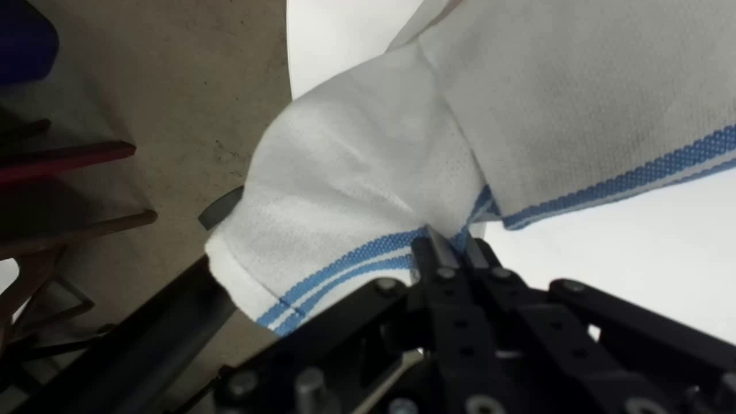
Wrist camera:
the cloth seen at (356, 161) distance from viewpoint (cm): 16
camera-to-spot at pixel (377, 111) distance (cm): 17
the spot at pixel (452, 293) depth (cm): 12
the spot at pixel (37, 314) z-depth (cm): 189
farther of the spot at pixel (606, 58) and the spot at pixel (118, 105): spot at pixel (118, 105)
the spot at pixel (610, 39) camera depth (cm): 14
